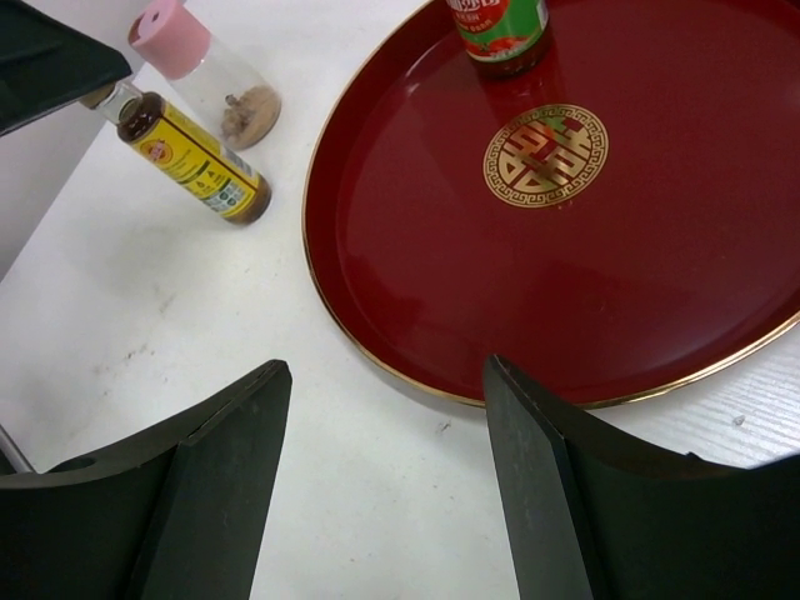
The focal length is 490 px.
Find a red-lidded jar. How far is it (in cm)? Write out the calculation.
Pixel: (506, 36)
Endpoints: (463, 39), (550, 39)
Size in the image = 550 - 463 = 87 px
Physical size ~ 5.4 cm
Distance = focal length * physical size / size in the image = 490 * 5.4 / 87 = 30.4 cm
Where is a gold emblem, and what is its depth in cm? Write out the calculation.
Pixel: (545, 156)
Endpoints: (487, 185), (604, 126)
Size in the image = sqrt((604 - 487)**2 + (185 - 126)**2) = 131 px
Physical size ~ 7.1 cm
Distance = focal length * physical size / size in the image = 490 * 7.1 / 131 = 26.6 cm
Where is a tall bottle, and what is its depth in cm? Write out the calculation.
Pixel: (151, 125)
Endpoints: (161, 171), (196, 125)
Size in the image = sqrt((196 - 161)**2 + (171 - 125)**2) = 58 px
Physical size ~ 3.8 cm
Distance = focal length * physical size / size in the image = 490 * 3.8 / 58 = 32.1 cm
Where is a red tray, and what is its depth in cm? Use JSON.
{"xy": [584, 219], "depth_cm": 25.6}
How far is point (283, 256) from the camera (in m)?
0.35
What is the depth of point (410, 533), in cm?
24.1
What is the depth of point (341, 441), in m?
0.28
